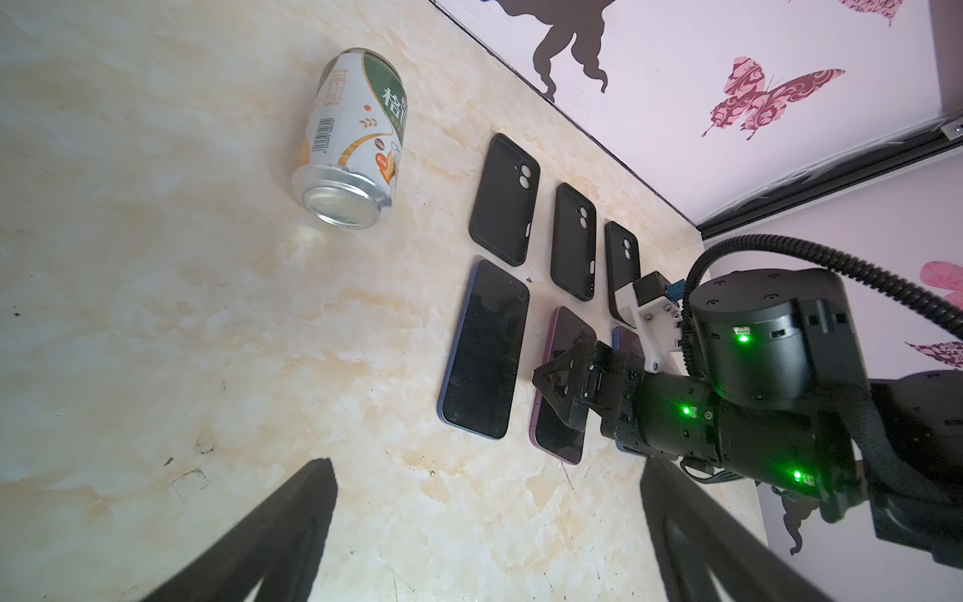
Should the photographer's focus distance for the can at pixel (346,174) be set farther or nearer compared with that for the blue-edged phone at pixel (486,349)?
nearer
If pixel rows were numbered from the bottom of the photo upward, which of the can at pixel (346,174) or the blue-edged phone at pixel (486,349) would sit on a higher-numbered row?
the can
